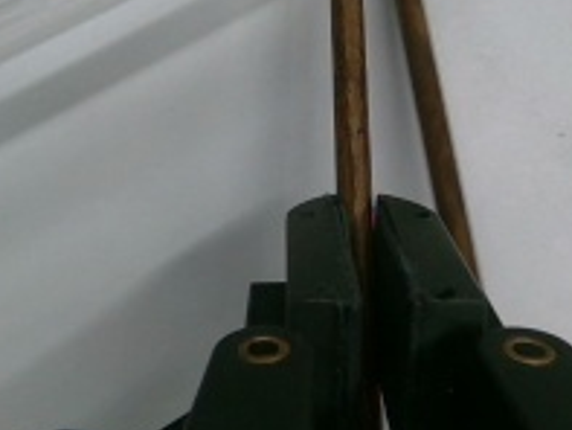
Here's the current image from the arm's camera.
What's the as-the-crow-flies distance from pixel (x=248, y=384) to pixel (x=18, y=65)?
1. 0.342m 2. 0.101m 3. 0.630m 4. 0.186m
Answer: 2.
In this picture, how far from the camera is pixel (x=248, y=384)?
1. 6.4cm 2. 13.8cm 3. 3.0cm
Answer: 1.
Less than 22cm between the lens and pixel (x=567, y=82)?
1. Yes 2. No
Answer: 1.
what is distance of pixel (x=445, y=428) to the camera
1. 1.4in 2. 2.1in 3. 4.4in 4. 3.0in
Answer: 4.
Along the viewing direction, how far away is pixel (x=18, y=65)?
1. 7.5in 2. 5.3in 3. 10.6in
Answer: 2.
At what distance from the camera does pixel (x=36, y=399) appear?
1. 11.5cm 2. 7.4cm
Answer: 1.
